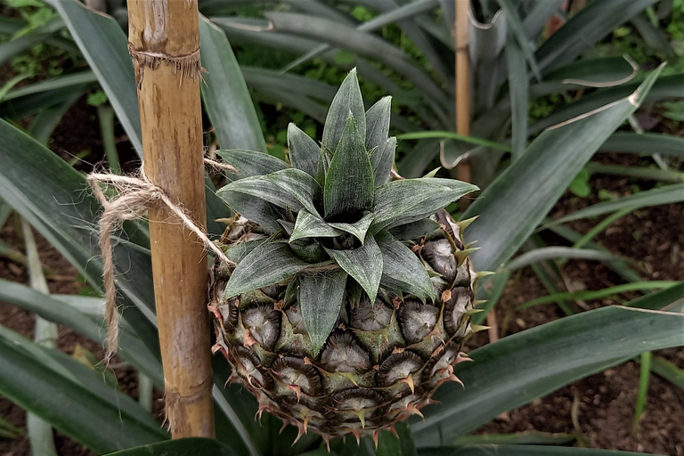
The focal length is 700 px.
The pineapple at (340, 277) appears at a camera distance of 0.32 m.
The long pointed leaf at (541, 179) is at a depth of 0.44 m.
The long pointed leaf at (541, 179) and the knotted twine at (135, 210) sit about 0.26 m from each other.
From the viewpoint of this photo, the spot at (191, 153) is 0.31 m away.
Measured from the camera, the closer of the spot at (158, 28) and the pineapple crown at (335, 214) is the spot at (158, 28).
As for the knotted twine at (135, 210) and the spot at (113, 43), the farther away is the spot at (113, 43).
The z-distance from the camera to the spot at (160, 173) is 0.30 m.
